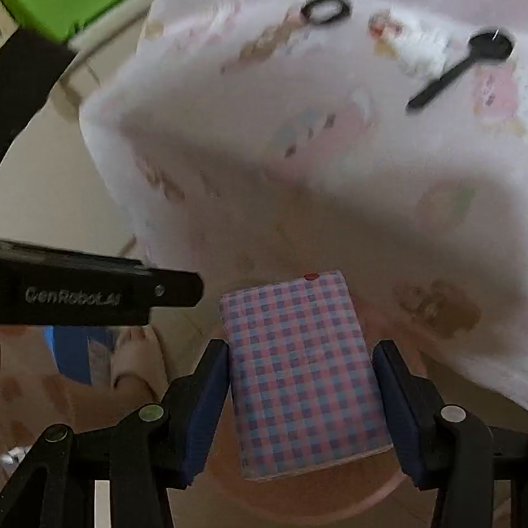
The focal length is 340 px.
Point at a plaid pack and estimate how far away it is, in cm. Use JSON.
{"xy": [307, 403], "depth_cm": 10.8}
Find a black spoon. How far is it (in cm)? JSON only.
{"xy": [495, 45], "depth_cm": 16.3}
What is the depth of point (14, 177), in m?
0.379
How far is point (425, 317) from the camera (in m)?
0.199
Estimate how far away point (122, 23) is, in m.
0.381
